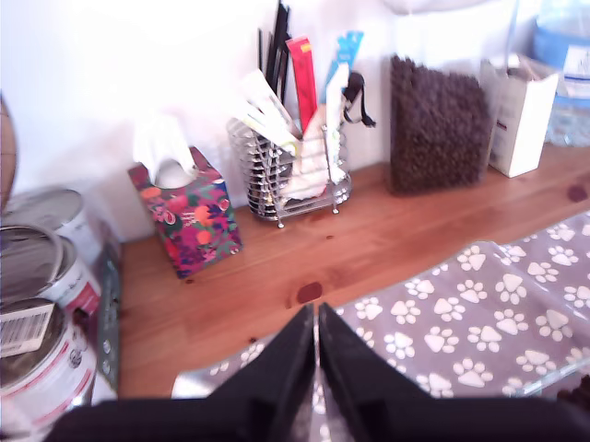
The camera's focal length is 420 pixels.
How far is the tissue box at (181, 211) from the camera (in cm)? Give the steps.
True size ≈ 9.3 cm
Opposite edges: (155, 224), (226, 189)
Apparent size = √((226 − 155)² + (224 − 189)²) = 79 px
Distance = focal length × true size ÷ apparent size = 420 × 9.3 ÷ 79 = 49.4 cm
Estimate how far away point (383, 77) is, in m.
0.571
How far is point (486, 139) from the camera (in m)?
0.584
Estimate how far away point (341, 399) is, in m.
0.090
